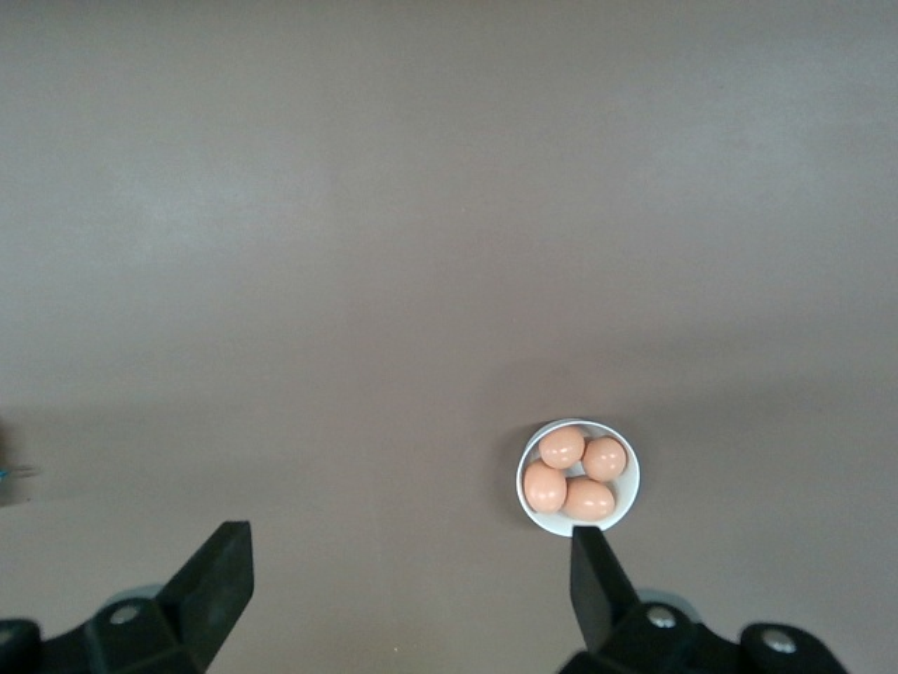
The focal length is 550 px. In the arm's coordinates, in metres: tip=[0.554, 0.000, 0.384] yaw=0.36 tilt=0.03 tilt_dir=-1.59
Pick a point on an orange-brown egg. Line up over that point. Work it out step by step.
Orange-brown egg: pixel (591, 499)
Spot straight below the gripper: (441, 344)
Offset right in the image ~ 0.142 m
Offset up in the image ~ -0.145 m
Image right, in the arm's axes = (cos(yaw), sin(yaw)) = (cos(0.36), sin(0.36)) = (0.936, 0.352)
Image up, in the arm's axes = (-sin(yaw), cos(yaw)) = (-0.352, 0.936)
Move = offset right * image right + offset up * image up = 0.142 * (0.936, 0.352) + (-0.145) * (-0.352, 0.936) = (0.184, -0.086) m
New position = tip + move = (0.554, 0.000) + (0.184, -0.086) = (0.738, -0.086) m
Length of the move = sqrt(0.184**2 + (-0.086)**2) = 0.203 m
Lined up before the move (within 0.02 m)? 0.203 >= 0.02, so no
